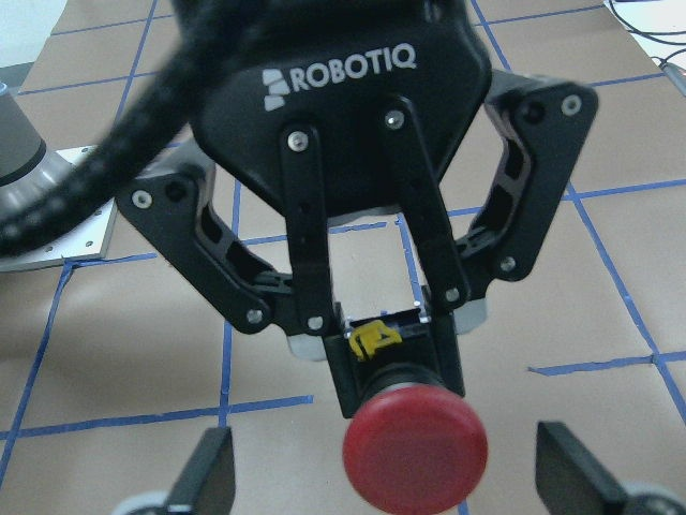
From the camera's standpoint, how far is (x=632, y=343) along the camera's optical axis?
1.771 feet

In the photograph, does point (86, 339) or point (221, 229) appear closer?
point (221, 229)

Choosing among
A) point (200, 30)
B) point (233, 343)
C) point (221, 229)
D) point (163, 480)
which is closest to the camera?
point (200, 30)

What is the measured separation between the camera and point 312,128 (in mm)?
168

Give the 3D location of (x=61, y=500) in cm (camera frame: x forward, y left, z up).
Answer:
(49.9, 28.5, -24.4)

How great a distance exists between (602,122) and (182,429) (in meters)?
0.73

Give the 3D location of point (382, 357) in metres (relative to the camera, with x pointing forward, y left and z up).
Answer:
(0.203, -0.016, -0.040)

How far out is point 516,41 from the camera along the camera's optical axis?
0.92 metres

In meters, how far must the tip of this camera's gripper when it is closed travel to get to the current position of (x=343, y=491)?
0.36

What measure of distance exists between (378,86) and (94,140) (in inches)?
33.36

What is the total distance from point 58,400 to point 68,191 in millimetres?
532

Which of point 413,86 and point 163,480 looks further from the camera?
point 163,480

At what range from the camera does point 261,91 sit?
0.535 feet

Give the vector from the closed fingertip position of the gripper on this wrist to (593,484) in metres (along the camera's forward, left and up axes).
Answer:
(-0.048, -0.044, 0.007)

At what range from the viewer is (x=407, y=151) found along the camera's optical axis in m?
0.17

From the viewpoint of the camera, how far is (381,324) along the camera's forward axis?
20.6 cm

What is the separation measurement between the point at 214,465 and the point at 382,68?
12.8 centimetres

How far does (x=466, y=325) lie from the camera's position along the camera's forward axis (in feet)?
0.67

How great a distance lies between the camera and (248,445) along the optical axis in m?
0.51

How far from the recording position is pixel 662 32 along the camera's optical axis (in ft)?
2.95

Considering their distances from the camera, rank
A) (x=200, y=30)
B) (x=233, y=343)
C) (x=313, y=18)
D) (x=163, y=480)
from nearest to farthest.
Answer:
(x=200, y=30) → (x=313, y=18) → (x=163, y=480) → (x=233, y=343)

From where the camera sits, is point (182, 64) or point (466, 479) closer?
point (182, 64)

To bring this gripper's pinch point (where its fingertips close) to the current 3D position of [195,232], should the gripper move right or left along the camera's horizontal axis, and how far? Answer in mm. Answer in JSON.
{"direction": "left", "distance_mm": 66}

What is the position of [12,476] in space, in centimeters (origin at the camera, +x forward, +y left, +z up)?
(51.9, 34.8, -22.9)

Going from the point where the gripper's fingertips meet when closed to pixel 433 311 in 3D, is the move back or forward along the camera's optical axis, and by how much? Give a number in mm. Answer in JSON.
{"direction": "forward", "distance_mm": 41}

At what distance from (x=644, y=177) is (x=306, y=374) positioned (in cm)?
53.4

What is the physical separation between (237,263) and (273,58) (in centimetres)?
8.5
